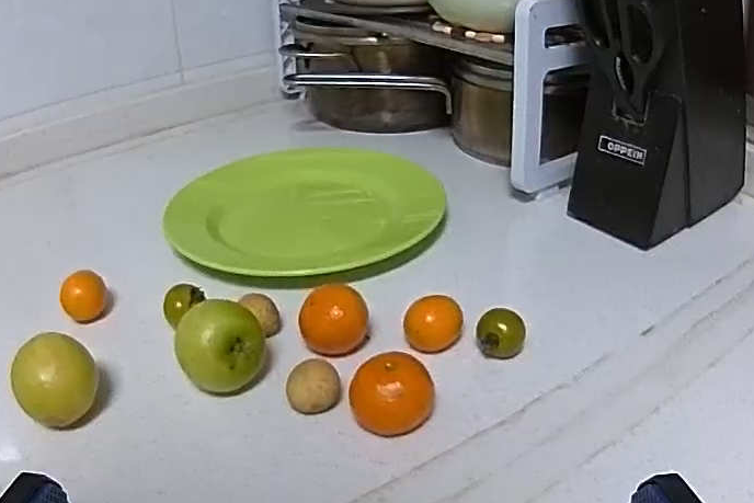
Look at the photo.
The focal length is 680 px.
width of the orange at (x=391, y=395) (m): 0.041
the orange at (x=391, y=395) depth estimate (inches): 12.6
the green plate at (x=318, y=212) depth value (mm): 541
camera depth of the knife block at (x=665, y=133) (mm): 433
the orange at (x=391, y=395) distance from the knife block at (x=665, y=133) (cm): 28.0
